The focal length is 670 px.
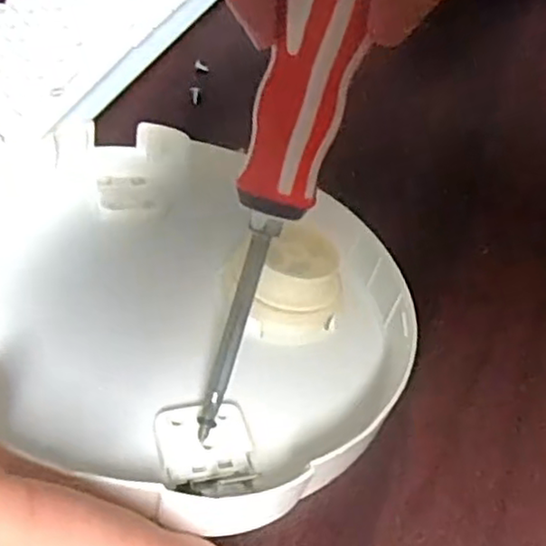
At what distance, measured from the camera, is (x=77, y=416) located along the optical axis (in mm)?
229

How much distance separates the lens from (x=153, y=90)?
427 mm

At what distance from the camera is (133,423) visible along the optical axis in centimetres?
23.3

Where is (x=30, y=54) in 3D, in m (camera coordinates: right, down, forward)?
(-0.155, -0.139, 0.417)

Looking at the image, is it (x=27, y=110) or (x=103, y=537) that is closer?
(x=103, y=537)

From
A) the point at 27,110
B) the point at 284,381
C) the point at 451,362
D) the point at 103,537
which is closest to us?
the point at 103,537

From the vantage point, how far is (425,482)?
0.271m

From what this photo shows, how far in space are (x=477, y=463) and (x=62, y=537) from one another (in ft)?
0.589

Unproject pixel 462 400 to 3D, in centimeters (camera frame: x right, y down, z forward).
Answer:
(7.9, 5.4, 28.9)

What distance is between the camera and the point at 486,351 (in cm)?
29.7

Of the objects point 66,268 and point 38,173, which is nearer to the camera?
point 66,268

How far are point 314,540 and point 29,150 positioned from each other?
256mm

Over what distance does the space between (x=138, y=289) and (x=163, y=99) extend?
0.182 m

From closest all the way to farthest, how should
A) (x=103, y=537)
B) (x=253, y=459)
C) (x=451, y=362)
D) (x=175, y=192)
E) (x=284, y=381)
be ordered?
(x=103, y=537), (x=253, y=459), (x=284, y=381), (x=451, y=362), (x=175, y=192)

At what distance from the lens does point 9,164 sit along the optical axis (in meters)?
0.363

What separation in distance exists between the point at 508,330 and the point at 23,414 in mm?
203

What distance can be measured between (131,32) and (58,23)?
5.1 centimetres

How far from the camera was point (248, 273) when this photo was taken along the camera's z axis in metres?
0.212

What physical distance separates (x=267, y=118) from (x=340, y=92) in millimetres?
22

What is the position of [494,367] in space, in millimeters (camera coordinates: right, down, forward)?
(94, 40, 294)

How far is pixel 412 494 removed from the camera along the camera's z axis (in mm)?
268

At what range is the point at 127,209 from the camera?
0.320 m

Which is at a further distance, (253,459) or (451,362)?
(451,362)
